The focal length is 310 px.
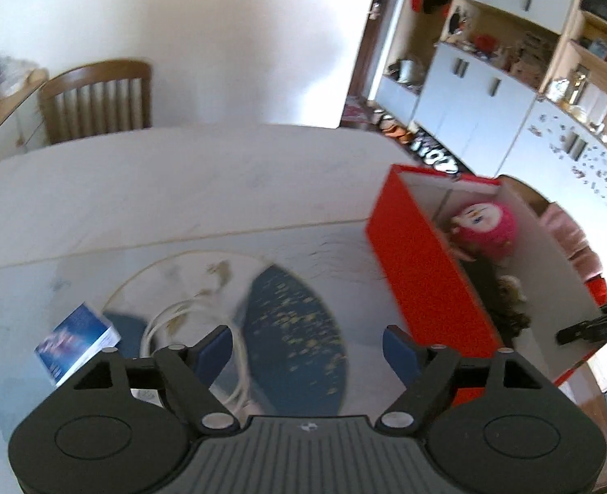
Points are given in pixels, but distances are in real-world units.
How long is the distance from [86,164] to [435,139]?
2.57 meters

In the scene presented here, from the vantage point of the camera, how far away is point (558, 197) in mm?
1360

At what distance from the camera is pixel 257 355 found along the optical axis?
266 millimetres

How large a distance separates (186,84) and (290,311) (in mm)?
1103

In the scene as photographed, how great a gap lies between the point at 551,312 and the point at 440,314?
211mm

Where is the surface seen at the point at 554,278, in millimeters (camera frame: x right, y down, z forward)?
(328, 38, 301)

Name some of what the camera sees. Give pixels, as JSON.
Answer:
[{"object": "cable", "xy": [162, 321]}]

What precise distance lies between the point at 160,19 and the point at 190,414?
122.9 cm

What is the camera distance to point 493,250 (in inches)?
13.10

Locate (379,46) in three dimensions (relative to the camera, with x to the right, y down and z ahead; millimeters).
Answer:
(756, -2038, 2550)

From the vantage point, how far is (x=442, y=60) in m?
1.99

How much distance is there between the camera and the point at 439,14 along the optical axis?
2.04 meters

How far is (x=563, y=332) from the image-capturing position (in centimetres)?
27.2

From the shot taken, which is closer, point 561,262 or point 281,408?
point 281,408

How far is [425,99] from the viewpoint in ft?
7.51

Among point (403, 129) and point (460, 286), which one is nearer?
point (460, 286)

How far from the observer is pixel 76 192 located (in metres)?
0.36

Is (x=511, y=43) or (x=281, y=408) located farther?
(x=511, y=43)
